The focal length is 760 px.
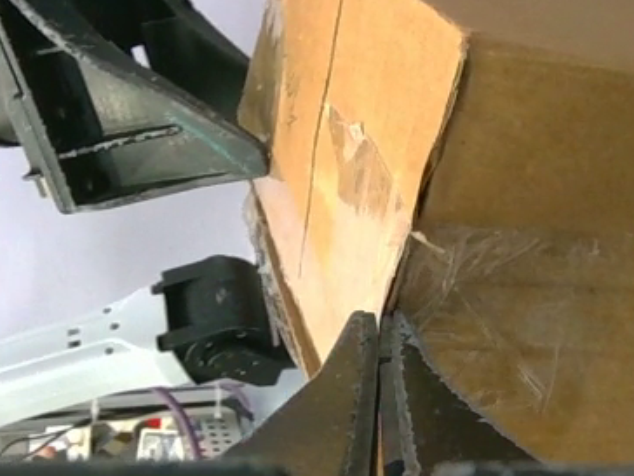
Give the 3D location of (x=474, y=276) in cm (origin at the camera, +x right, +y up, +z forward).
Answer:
(3.0, -0.7, 14.1)

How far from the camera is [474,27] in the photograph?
0.12 metres

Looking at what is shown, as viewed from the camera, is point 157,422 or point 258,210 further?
point 157,422

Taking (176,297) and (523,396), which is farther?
(176,297)

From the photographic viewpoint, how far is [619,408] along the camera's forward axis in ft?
0.55

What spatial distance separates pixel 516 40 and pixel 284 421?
0.07 m

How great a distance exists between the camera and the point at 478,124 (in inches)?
4.99

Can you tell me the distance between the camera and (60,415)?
2.692 ft

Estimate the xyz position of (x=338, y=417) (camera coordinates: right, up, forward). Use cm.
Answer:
(0.3, -2.2, 9.2)

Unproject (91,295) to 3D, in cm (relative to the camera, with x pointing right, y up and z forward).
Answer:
(-24.7, -6.4, 86.2)

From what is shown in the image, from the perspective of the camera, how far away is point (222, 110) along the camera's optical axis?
334mm

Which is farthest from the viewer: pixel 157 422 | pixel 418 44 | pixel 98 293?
pixel 157 422

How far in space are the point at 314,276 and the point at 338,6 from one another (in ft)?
0.23

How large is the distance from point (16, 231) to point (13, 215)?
0.058ft

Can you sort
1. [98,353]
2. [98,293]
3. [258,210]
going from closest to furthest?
[258,210]
[98,353]
[98,293]

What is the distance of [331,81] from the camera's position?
19.8 centimetres

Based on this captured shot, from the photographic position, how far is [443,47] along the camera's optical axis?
0.13 meters

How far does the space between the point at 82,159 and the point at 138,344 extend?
0.834 ft

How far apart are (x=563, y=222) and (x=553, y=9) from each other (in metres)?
0.06

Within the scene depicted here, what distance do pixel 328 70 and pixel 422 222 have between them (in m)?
0.08

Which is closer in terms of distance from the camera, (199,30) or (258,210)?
(258,210)

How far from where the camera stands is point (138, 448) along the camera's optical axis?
951 millimetres

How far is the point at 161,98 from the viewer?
0.926ft
